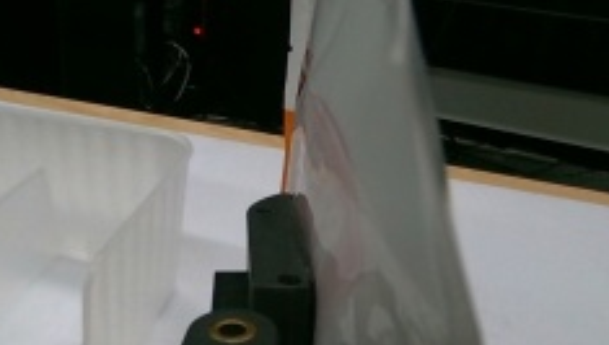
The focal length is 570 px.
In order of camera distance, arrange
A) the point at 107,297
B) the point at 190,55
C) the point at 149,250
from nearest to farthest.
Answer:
the point at 107,297, the point at 149,250, the point at 190,55

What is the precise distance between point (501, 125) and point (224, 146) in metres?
1.362

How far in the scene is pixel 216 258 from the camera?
0.353 m

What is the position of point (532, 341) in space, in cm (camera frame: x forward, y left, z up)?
(31.8, -12.5, -9.4)

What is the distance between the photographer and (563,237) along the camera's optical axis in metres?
0.416

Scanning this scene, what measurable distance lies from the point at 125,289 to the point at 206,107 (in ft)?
6.128

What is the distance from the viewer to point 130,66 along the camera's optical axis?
1.727 m

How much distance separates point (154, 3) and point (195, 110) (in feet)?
1.265

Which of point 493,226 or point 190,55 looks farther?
point 190,55

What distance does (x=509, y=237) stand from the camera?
1.344ft

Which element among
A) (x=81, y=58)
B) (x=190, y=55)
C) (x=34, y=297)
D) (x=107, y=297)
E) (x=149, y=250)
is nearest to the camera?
(x=107, y=297)

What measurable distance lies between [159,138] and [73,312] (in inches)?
4.26

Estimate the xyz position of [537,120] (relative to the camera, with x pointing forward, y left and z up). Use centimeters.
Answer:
(166.9, -64.7, 14.1)

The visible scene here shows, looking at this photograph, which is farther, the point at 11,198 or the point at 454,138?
the point at 454,138

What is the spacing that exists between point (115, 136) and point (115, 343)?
0.118 m

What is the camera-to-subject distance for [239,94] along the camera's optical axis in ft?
6.272

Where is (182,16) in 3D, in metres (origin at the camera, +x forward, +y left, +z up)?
(2.010, 0.435, 0.549)

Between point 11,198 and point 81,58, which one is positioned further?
point 81,58

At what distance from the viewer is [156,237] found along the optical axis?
0.259 m

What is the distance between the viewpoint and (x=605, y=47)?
164.2 centimetres

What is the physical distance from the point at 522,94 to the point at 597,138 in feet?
0.774

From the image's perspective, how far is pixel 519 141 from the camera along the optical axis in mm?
2076

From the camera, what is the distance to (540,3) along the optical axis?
1.649 m
